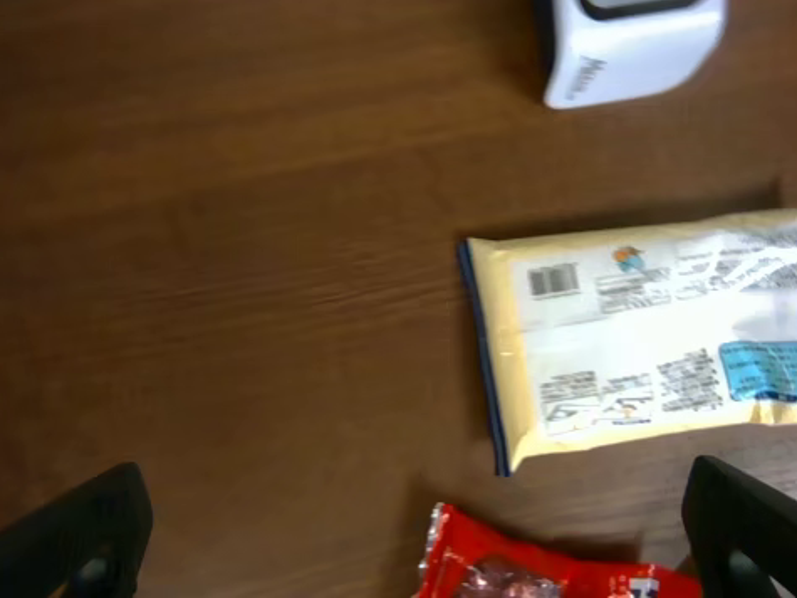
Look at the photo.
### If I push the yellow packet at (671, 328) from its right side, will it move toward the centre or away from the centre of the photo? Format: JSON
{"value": "toward the centre"}

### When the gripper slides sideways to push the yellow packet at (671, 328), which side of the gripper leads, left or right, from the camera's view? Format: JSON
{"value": "right"}

